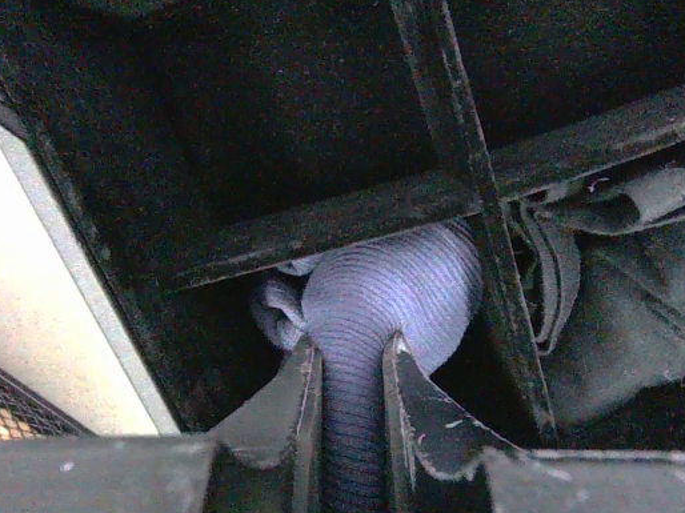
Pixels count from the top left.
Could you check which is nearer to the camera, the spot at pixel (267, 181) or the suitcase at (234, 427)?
There isn't a suitcase in this view.
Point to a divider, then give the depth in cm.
(453, 188), 13.2 cm
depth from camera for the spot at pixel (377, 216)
Roughly 12.8 cm.
